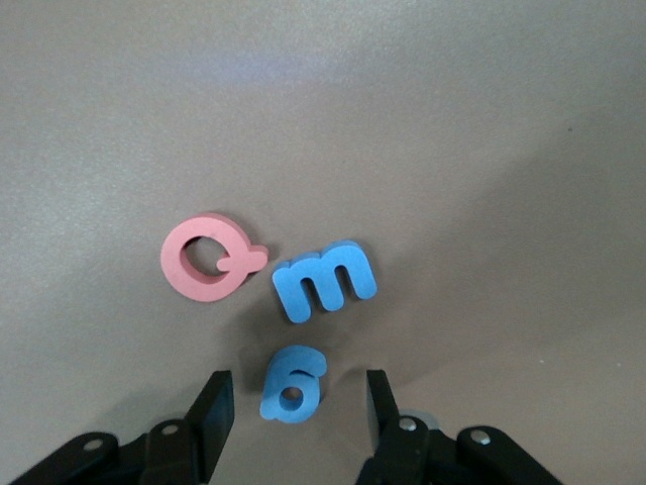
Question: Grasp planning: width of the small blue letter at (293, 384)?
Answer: Something like 2.3 cm.

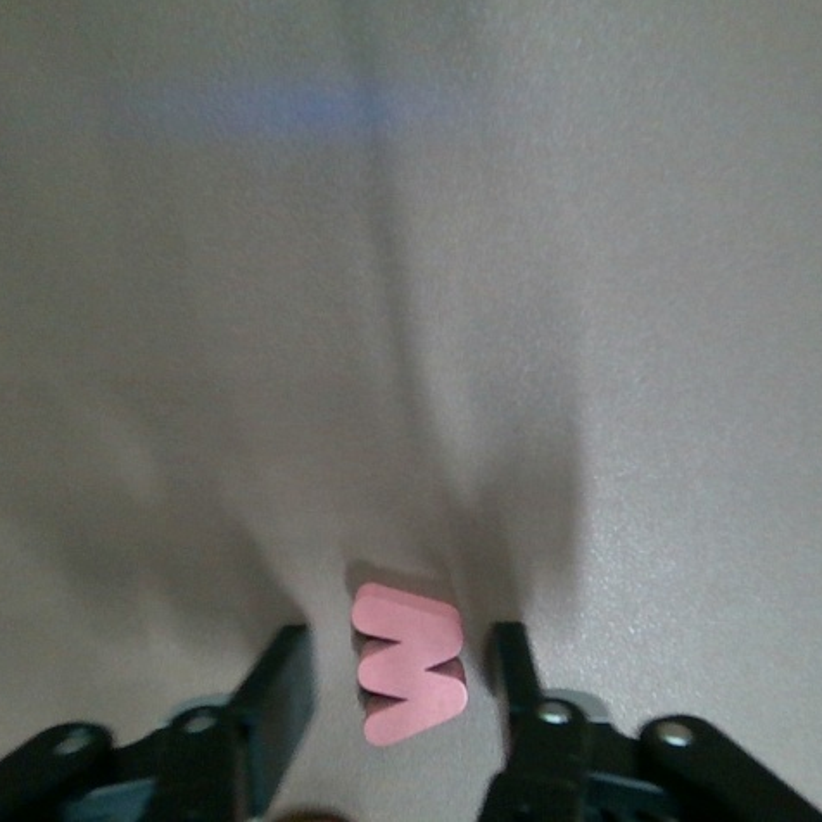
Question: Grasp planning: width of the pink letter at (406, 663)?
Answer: Something like 2.4 cm.

